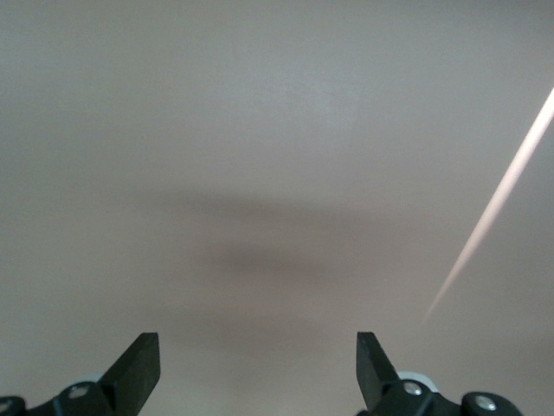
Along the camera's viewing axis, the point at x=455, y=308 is 0.563 m out.
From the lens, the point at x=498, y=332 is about 0.570 m away.
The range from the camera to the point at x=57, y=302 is 0.576 m.
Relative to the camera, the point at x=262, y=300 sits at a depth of 0.567 m.
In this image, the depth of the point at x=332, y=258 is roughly 0.550 m.
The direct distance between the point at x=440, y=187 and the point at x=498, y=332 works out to 0.278 m.
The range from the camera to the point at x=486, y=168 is 0.515 m.
